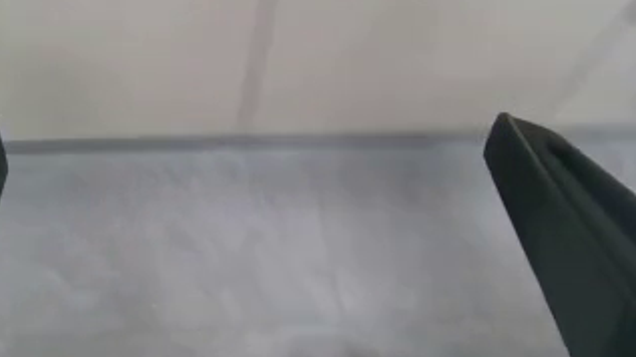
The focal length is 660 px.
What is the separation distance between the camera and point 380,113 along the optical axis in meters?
0.82

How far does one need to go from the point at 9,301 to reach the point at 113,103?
0.29 m

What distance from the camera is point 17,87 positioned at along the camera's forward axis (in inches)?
25.87

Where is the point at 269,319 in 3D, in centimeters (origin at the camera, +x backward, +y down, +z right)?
(-83.2, 17.9, -6.4)

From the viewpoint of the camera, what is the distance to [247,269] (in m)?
0.85

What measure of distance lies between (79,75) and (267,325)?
389 mm

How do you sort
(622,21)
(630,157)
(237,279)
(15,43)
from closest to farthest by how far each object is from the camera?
(15,43) < (622,21) < (237,279) < (630,157)

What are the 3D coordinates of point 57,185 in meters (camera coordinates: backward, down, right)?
(-0.832, 0.010, -0.350)

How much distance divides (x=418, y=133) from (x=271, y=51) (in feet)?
0.89

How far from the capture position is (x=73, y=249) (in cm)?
80.5

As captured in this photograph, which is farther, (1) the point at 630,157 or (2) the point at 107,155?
(1) the point at 630,157

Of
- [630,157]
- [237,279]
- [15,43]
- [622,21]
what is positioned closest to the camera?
[15,43]

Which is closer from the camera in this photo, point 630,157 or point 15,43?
point 15,43

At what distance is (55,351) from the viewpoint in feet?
2.46

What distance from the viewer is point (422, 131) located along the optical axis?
0.88 meters

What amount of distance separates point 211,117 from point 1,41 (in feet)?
0.86

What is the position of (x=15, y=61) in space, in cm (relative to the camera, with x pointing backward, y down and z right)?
(-62.2, -12.1, -30.9)

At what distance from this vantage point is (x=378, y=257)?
0.89m

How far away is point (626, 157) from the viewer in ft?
3.46

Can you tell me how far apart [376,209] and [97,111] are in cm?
40.1

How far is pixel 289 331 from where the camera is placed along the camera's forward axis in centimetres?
83.1

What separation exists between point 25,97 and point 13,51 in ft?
0.26

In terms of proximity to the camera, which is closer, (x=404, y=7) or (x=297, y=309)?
(x=404, y=7)
